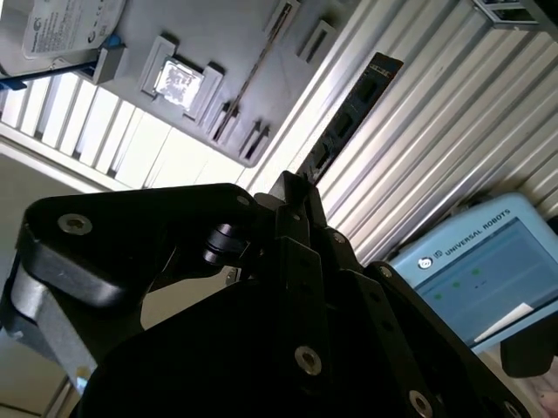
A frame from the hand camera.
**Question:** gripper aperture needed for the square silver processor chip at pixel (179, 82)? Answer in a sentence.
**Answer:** The physical width of the square silver processor chip at pixel (179, 82) comes out to 0.036 metres.

